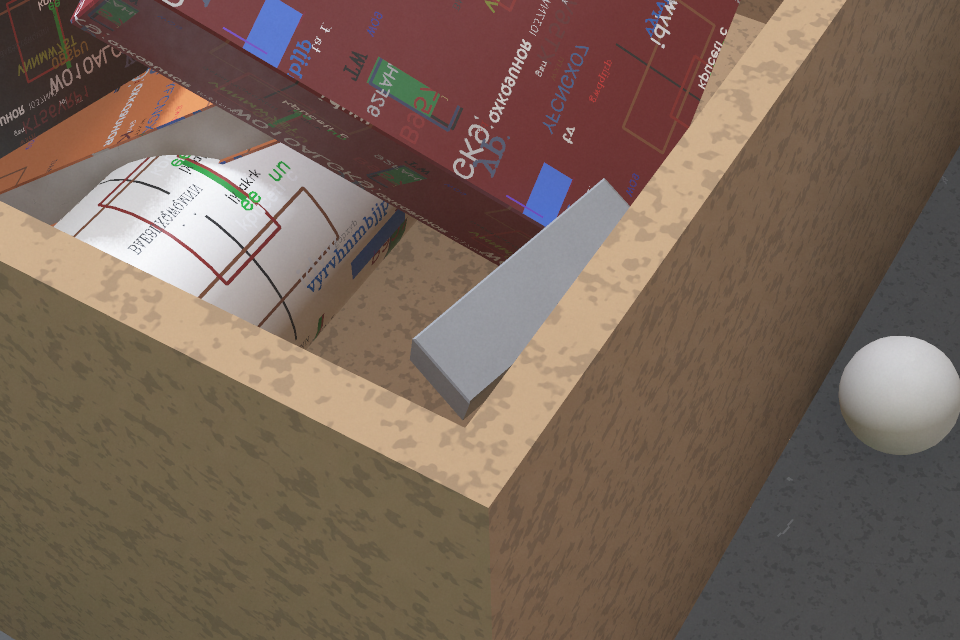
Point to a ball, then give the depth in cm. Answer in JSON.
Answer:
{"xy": [900, 395], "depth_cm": 48.4}

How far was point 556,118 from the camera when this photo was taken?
16.79 inches

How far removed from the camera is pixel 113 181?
0.48 metres

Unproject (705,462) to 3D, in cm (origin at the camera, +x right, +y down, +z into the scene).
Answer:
(5.9, 3.7, 39.6)

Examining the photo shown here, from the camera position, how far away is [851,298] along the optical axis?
0.51 meters

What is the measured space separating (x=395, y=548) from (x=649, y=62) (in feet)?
0.70

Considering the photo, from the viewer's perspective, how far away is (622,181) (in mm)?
436

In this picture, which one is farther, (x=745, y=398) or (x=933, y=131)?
(x=933, y=131)

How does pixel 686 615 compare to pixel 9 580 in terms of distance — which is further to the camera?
pixel 686 615

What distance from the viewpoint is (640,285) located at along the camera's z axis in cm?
27.3

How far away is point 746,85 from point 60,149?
280 millimetres

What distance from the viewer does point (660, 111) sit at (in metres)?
0.44

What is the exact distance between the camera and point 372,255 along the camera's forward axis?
0.52m

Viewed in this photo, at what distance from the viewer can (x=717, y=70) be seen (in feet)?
2.08

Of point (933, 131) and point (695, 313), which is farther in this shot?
point (933, 131)

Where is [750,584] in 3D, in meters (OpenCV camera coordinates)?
(0.087, 0.085, 0.482)

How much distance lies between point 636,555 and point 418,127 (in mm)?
129

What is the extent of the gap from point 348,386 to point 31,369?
0.279ft
